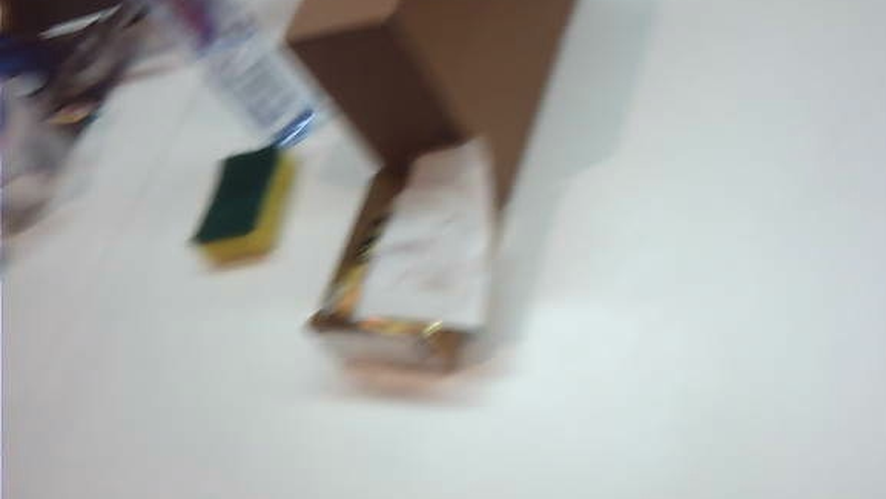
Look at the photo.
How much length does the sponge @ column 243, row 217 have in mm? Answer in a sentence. In real life, the sponge @ column 243, row 217 is about 119 mm long.
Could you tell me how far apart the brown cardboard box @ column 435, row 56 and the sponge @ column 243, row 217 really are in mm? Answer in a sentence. From the brown cardboard box @ column 435, row 56 to the sponge @ column 243, row 217 it is 273 mm.
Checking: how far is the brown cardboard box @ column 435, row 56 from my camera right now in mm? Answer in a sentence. The distance from the camera to the brown cardboard box @ column 435, row 56 is 443 mm.
